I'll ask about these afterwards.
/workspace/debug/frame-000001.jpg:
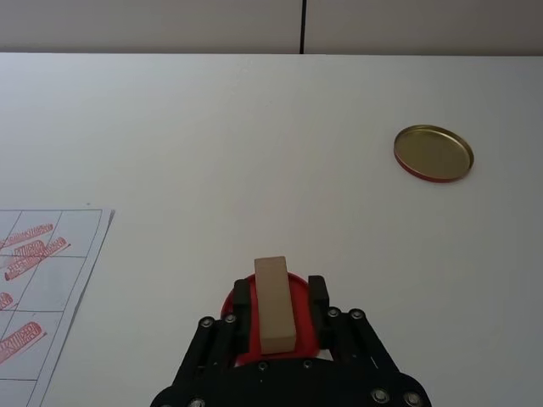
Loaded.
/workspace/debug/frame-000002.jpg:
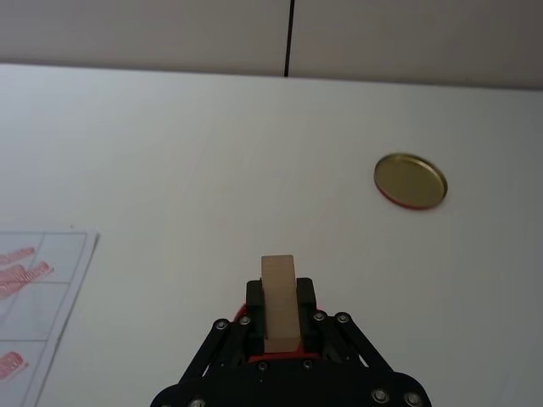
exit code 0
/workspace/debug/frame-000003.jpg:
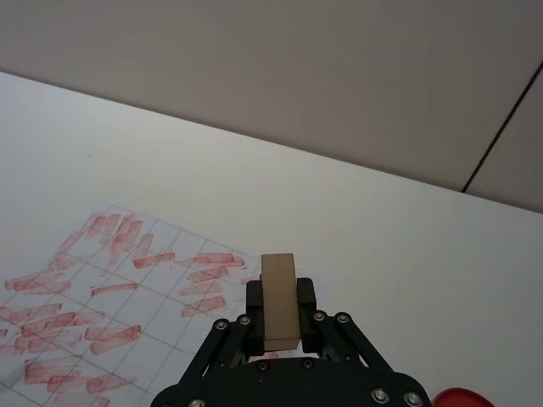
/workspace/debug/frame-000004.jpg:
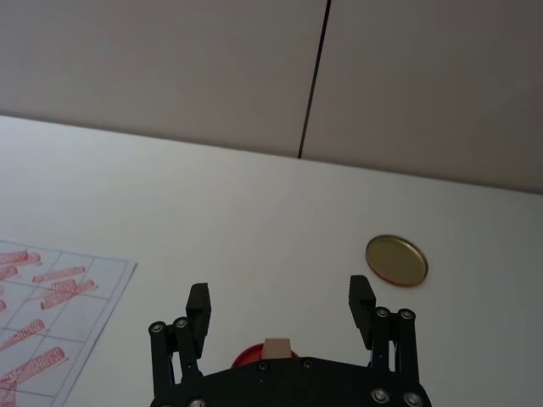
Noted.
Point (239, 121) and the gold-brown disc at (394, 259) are twenty-five centimetres apart.
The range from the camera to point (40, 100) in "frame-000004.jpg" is forty-four centimetres.
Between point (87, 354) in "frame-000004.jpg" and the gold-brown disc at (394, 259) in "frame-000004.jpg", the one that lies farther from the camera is the gold-brown disc at (394, 259) in "frame-000004.jpg".
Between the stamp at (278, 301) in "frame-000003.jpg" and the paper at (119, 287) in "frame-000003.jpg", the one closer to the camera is the stamp.
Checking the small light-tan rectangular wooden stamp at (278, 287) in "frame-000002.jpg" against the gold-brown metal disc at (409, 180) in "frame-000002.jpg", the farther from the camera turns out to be the gold-brown metal disc.
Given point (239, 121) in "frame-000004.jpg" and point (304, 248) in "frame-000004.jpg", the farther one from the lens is point (239, 121) in "frame-000004.jpg".
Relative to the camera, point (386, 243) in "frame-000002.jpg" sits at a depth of twenty-six centimetres.
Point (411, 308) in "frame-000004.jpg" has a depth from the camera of thirty centimetres.
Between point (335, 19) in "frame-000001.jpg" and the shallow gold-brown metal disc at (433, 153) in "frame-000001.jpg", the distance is eighteen centimetres.
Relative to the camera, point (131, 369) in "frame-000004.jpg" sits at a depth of twenty-five centimetres.
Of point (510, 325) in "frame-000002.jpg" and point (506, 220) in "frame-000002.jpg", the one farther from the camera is point (506, 220) in "frame-000002.jpg".
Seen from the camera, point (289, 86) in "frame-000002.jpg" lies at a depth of thirty-six centimetres.
